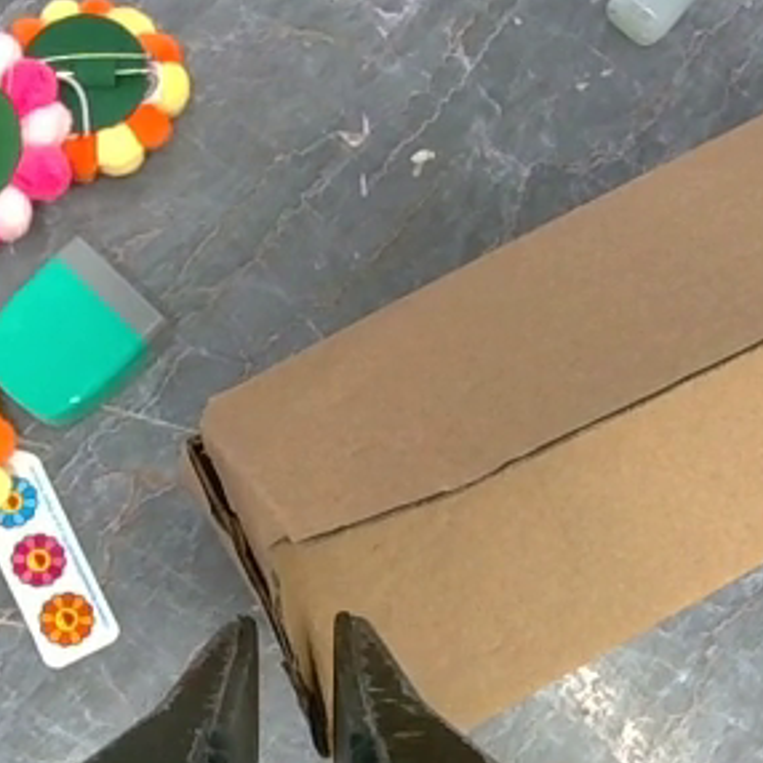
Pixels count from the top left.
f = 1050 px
If you covered the left half of this photo with your hand, would most of the paper box at pixel (708,364) still be visible?
yes
Suppose a sheet of paper hides the photo's right half. Would most of the paper box at pixel (708,364) be hidden?
yes
